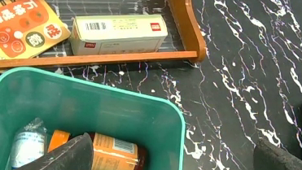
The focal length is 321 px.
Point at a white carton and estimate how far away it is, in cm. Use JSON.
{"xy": [119, 32], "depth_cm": 38.6}
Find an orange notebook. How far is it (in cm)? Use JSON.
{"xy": [14, 23], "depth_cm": 38.5}
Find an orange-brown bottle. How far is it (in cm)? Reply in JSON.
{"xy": [112, 157], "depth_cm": 32.2}
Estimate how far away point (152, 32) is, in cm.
40.3
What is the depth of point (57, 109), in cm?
30.6
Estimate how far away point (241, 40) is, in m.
0.55
